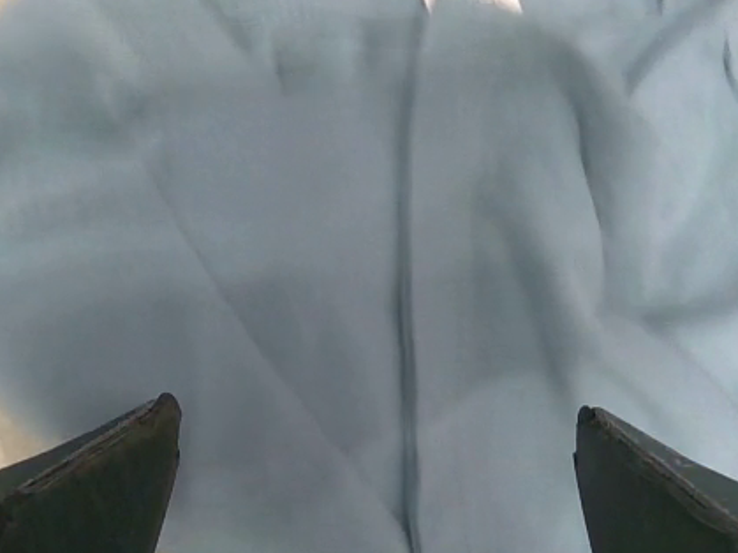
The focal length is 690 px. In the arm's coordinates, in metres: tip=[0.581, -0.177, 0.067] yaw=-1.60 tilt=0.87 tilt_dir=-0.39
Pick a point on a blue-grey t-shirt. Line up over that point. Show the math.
Blue-grey t-shirt: at (548, 263)
Spot straight below the gripper: (315, 385)
Gap right in the picture ≈ 0.075 m
Gap up in the picture ≈ 0.036 m
Picture right, in the arm's axes = (cos(yaw), sin(yaw)) = (cos(-1.60), sin(-1.60)) = (-0.029, -1.000)
Picture up, in the arm's axes = (-sin(yaw), cos(yaw)) = (1.000, -0.029)
Move = gap right * picture right + gap up * picture up = 0.075 * (-0.029, -1.000) + 0.036 * (1.000, -0.029) = (0.034, -0.076) m
Goal = tip + move = (0.581, -0.177) + (0.034, -0.076) = (0.615, -0.253) m
Distance to move = sqrt(0.034^2 + (-0.076)^2) = 0.083 m
Lined up before the move (within 0.02 m)? 0.083 >= 0.02, so no
